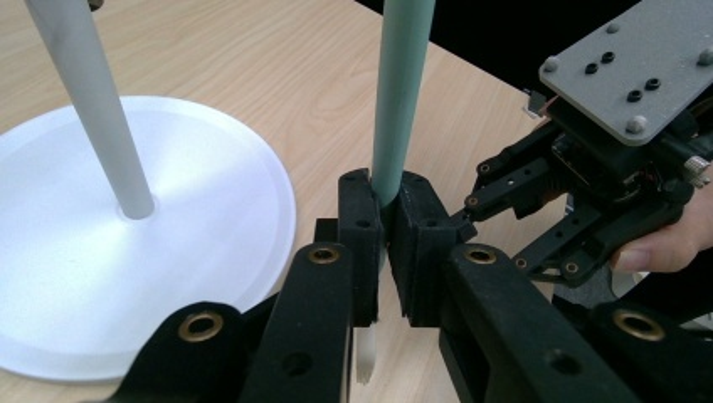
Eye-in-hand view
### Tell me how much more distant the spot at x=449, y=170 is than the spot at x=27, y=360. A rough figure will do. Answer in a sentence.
The spot at x=449, y=170 sits 17 cm further back.

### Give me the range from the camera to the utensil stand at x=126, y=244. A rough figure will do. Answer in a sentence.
It's 23 cm away.

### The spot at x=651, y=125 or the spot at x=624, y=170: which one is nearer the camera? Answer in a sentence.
The closer one is the spot at x=651, y=125.

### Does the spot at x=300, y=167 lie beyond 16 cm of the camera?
yes

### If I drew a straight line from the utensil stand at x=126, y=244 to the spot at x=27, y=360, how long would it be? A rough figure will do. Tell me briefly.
Somewhere around 7 cm.

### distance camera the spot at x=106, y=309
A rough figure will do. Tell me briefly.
Close to 20 cm.

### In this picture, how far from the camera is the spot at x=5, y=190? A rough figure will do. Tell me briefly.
Maybe 22 cm.

